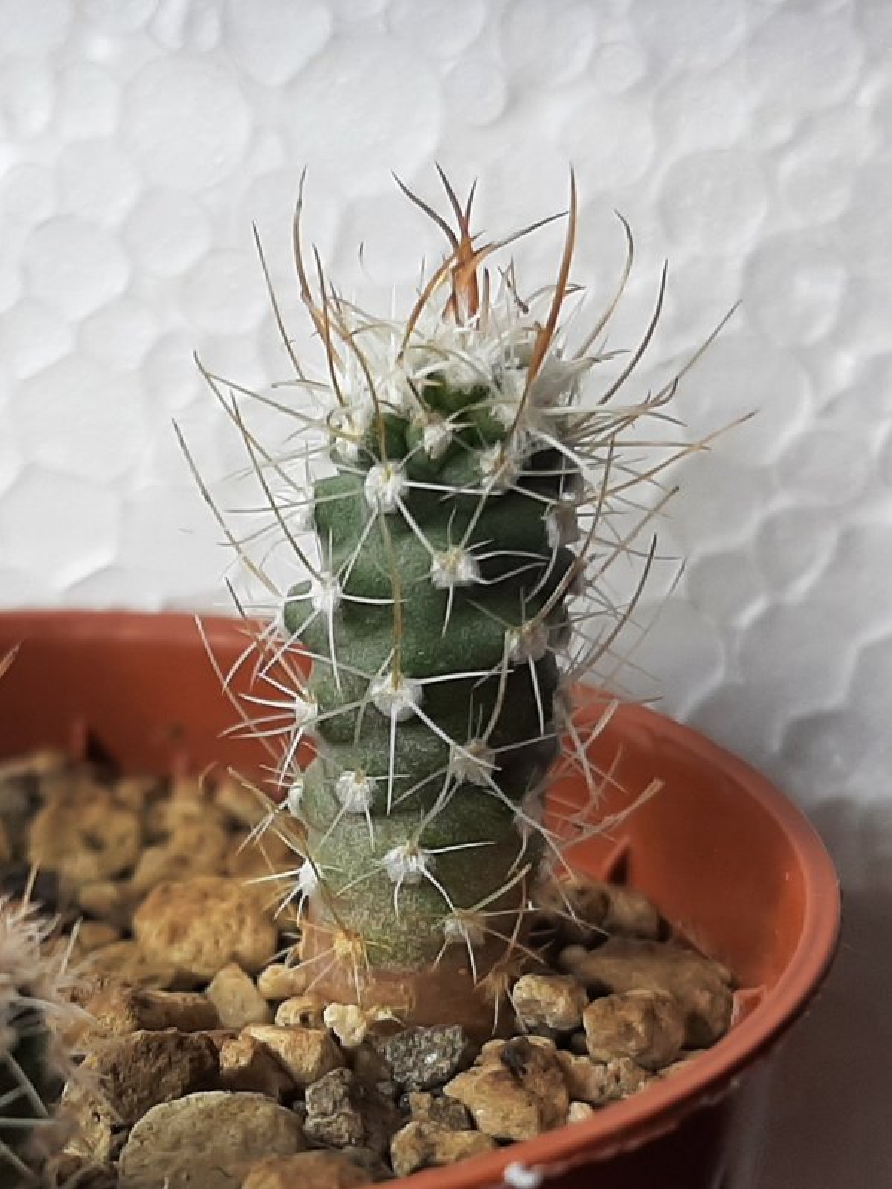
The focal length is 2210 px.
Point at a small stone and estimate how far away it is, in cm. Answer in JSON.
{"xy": [660, 975], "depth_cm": 12.3}
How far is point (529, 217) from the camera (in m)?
0.141
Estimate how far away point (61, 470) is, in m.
0.152
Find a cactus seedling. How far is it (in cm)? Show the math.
Position in the image: (443, 613)
Opposite edges: (396, 1005), (467, 202)
Apparent size = sqrt((467 - 396)^2 + (1005 - 202)^2) = 806 px
Actual size: about 4.2 cm
Depth = focal length * actual size / apparent size = 2210 * 4.2 / 806 = 11.5 cm
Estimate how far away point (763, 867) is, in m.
0.123
